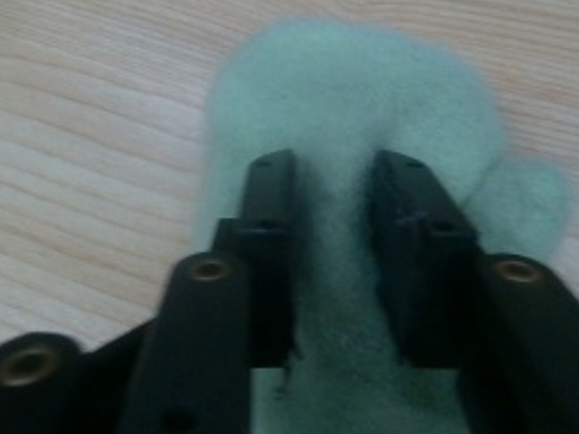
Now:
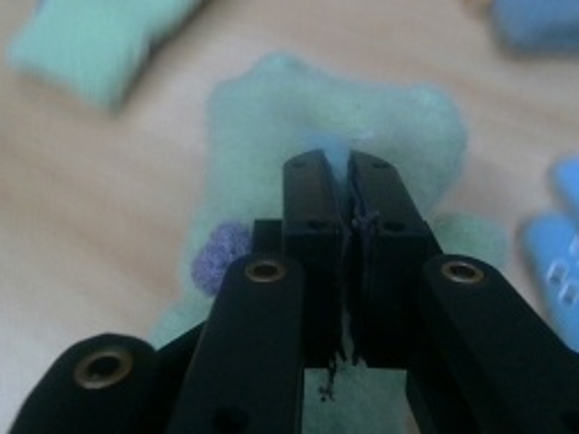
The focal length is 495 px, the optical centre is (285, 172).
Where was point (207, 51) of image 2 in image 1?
hidden
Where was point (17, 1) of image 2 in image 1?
[100, 276]
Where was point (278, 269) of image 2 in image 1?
on the gripper
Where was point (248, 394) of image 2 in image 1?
on the gripper
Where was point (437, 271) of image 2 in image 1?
on the gripper
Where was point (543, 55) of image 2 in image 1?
out of view
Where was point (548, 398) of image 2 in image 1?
on the gripper
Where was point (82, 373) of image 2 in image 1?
on the gripper
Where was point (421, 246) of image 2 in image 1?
on the gripper
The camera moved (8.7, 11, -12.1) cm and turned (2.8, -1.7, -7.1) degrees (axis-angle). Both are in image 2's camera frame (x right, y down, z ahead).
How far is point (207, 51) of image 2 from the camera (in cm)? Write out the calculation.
In image 1: hidden, so can't triangulate
Estimated depth ≈ 22.0 cm
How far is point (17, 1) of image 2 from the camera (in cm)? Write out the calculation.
In image 1: (100, 276)
Lens distortion: small
With the camera's turn undone = (100, 276) rotated by (-2.8, 1.7, 7.1) degrees = (102, 277)
Shift in y = 277 − 1 = 276 px
Pixels from centre = 277 − 172 = 105 px
Depth = (focal length × move down − pixels from centre × move ahead) / shift = (495 × 11 − 105 × (-12.1)) / 276 = (5445 − (-1270.5)) / 276 = 6715.5 / 276 = 24.3 cm
